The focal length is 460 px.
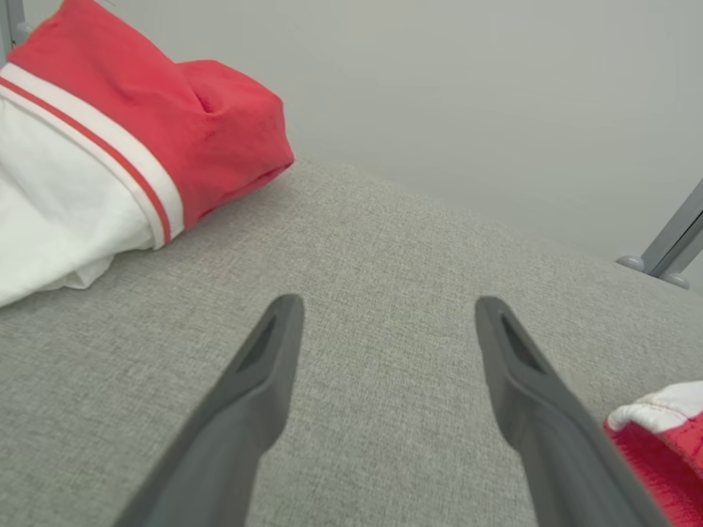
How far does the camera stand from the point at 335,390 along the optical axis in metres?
0.186

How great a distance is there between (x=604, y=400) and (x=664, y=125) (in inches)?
18.02

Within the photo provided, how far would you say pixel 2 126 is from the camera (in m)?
0.228

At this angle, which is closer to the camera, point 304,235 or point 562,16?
point 304,235

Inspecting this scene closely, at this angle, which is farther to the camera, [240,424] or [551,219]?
[551,219]

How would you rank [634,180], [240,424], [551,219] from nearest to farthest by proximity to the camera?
[240,424] → [634,180] → [551,219]

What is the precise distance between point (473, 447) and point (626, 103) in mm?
510

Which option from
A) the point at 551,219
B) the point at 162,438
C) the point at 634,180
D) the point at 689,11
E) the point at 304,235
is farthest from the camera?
the point at 551,219

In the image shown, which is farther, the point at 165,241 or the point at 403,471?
the point at 165,241

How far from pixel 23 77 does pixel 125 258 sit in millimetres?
103

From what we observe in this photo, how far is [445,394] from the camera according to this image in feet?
0.635

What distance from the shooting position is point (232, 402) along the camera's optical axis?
0.247 feet

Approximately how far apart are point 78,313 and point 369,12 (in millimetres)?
502

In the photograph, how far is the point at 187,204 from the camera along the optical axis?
0.217 meters

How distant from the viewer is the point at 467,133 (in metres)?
0.594

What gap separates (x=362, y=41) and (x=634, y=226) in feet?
1.429

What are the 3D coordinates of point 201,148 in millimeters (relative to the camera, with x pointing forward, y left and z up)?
(213, 65, 51)

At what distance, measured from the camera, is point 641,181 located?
0.554m

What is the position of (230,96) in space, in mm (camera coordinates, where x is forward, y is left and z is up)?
(236, 59, 82)

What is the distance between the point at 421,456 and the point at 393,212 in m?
0.178

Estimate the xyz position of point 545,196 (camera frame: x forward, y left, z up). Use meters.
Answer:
(0.605, -0.266, 0.092)

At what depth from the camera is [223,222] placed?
0.262m

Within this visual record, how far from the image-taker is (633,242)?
60.1cm
